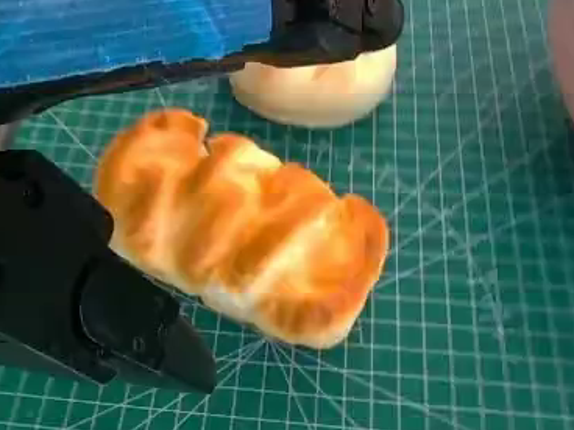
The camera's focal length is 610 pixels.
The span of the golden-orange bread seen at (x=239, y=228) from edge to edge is 55mm.
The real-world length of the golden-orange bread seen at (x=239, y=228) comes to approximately 106mm.
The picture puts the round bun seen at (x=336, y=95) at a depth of 255mm.
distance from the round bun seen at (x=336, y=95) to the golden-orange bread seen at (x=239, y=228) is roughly 81mm
